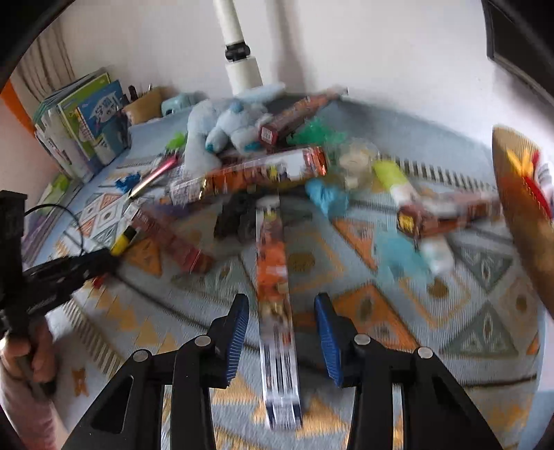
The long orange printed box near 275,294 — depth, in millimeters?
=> 117
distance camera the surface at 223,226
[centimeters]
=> 16.2
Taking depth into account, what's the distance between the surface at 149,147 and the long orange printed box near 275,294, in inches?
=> 16.6
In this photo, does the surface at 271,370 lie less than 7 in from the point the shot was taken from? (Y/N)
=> Y
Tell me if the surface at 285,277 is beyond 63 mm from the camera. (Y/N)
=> Y
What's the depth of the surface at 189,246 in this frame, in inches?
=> 6.1
